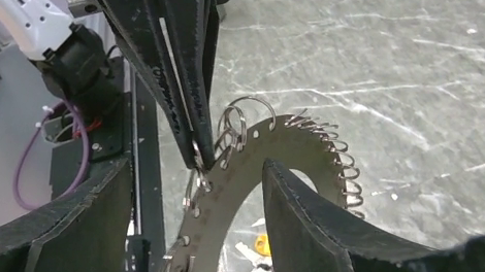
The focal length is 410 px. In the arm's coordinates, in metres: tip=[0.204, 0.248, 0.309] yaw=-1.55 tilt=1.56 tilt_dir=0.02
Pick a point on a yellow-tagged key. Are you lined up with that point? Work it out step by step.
Yellow-tagged key: pixel (260, 247)
Spot straight below the gripper: (208, 189)
Gap right in the image: about -0.027 m (as if seen from straight overhead; perspective puts the point's pixel right of the landing spot)
Gap up in the image: about 0.085 m (as if seen from straight overhead; perspective puts the point's pixel below the landing spot)
Image right, in the arm's axes = (cos(yaw), sin(yaw)) = (cos(-1.55), sin(-1.55)) = (0.021, -1.000)
Image up, in the arm's axes = (-sin(yaw), cos(yaw)) = (1.000, 0.021)
Move = gap right * image right + gap up * image up = -0.027 * (0.021, -1.000) + 0.085 * (1.000, 0.021) = (0.084, 0.029) m
Target = tip + move = (0.204, 0.248) + (0.084, 0.029) = (0.288, 0.277) m
Distance to move = sqrt(0.084^2 + 0.029^2) = 0.089 m
Lined up (within 0.02 m)? 0.089 >= 0.02, so no
